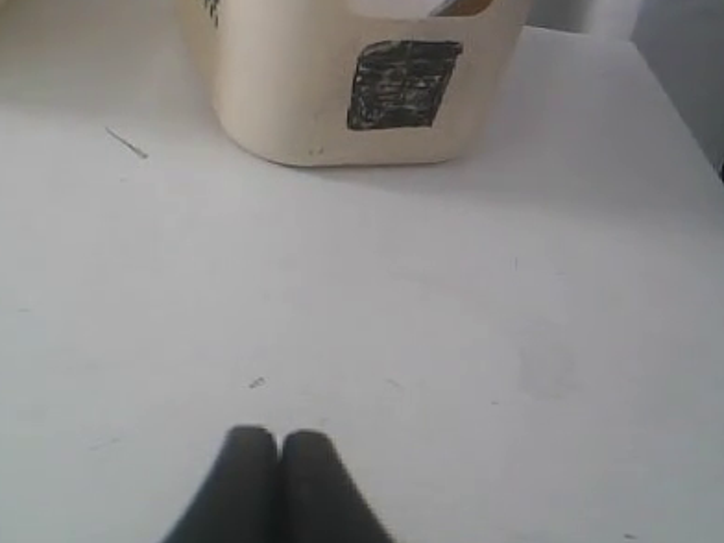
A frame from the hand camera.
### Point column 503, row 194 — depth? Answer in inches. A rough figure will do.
20 in

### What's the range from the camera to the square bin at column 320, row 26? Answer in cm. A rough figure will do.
45 cm

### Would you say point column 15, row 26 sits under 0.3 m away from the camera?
no

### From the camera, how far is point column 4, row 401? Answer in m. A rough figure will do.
0.33 m

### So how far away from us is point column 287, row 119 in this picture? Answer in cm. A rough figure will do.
49 cm

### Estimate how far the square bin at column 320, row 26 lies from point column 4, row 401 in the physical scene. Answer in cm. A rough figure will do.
24 cm

